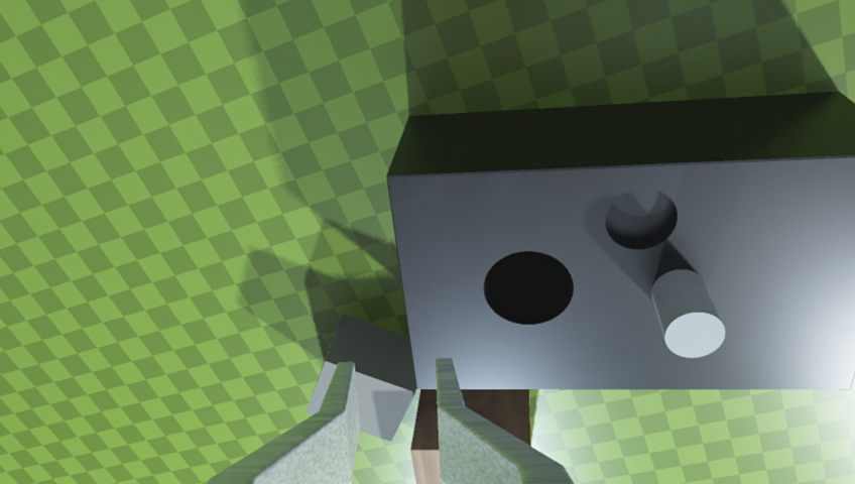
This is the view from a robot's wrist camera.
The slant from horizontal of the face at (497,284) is 90°.
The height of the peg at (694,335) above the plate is 0.9 inches.
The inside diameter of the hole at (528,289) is 1.1 inches.
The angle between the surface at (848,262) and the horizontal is 0°.
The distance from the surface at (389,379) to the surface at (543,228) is 4.0 inches.
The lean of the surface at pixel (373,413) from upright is 90°.
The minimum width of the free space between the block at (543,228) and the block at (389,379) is 0.8 inches.
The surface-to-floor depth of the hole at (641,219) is 0.2 inches.
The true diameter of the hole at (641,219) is 0.8 inches.
